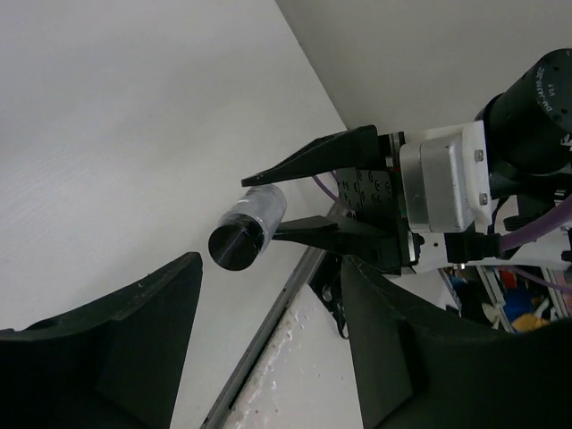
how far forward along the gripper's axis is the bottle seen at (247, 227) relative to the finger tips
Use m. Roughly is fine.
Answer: Looks like 0.05 m.
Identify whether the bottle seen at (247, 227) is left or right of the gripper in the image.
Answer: My answer: left.
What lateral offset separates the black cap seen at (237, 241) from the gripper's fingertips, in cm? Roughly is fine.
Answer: For the black cap seen at (237, 241): 2 cm left.
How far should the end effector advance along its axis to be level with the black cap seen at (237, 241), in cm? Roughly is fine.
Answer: The black cap seen at (237, 241) is 4 cm ahead.
